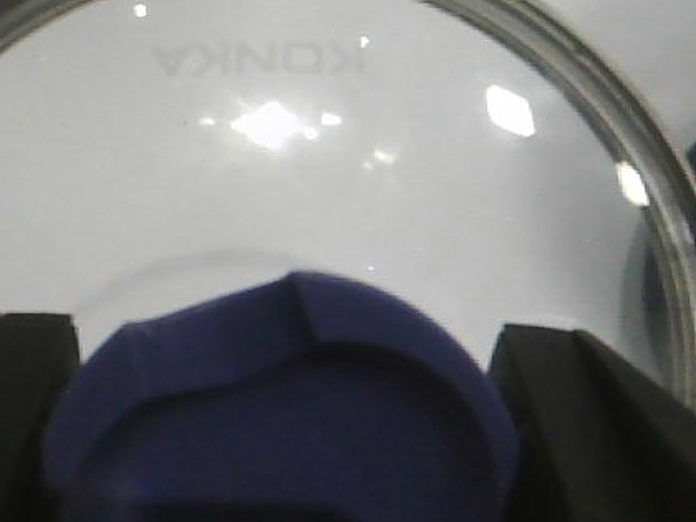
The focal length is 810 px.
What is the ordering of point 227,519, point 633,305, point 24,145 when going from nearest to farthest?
point 227,519
point 24,145
point 633,305

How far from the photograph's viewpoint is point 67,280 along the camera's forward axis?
0.28 metres

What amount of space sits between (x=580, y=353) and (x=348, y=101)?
0.19 meters

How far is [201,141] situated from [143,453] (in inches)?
7.99

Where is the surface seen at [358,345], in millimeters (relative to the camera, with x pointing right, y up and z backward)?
(1, -9, -88)

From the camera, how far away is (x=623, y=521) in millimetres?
84

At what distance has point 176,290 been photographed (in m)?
0.28

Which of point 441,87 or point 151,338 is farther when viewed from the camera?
point 441,87

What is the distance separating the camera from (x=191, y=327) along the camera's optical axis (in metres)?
0.09

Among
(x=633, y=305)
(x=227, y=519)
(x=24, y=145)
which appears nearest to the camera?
(x=227, y=519)

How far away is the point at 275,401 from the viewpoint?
0.09 metres

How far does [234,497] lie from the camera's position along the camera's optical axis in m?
0.08

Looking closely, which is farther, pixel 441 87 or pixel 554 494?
pixel 441 87

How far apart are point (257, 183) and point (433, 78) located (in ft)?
0.24

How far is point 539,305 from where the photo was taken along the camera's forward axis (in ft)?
1.00

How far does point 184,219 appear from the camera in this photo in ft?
0.92

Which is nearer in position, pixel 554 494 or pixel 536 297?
pixel 554 494

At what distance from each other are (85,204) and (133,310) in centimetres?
4.0

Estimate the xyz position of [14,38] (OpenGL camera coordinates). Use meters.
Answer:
(-0.063, 0.042, -0.147)

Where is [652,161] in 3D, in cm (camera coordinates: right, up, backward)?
(5.9, 2.0, -16.3)

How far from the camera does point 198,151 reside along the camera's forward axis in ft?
0.90

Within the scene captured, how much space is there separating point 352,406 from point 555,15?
100mm

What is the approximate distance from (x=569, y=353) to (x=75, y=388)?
0.198 feet
